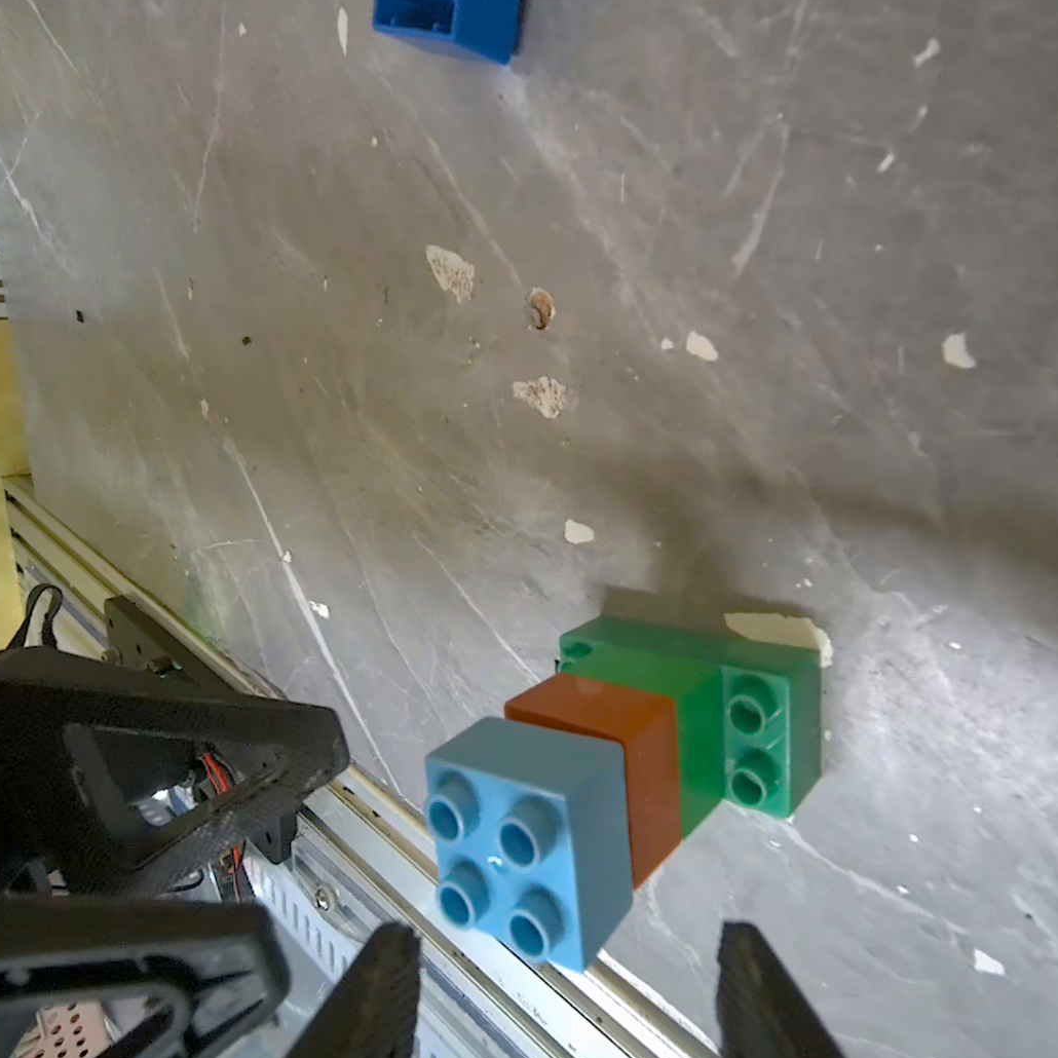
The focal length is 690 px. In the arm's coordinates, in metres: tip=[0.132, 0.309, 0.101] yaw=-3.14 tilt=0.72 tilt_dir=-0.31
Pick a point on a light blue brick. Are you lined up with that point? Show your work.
Light blue brick: pixel (526, 787)
Where the gripper would land if lowered vertically: (778, 743)
Error right in the picture ≈ -0.020 m
Error up in the picture ≈ 0.010 m, ignoring height (the point only appears below the landing spot because of the viewpoint)
Picture right, in the arm's axes = (cos(yaw), sin(yaw)) = (cos(-3.14), sin(-3.14)) = (-1.000, -0.002)
Picture up, in the arm's axes = (-sin(yaw), cos(yaw)) = (0.002, -1.000)
Move = error right * picture right + error up * picture up = -0.020 * (-1.000, -0.002) + 0.010 * (0.002, -1.000) = (0.020, -0.010) m
New position = tip + move = (0.132, 0.309) + (0.020, -0.010) = (0.152, 0.299) m
Distance to move = sqrt(0.020^2 + (-0.010)^2) = 0.022 m
Lined up (within 0.02 m)? 0.022 >= 0.02, so no
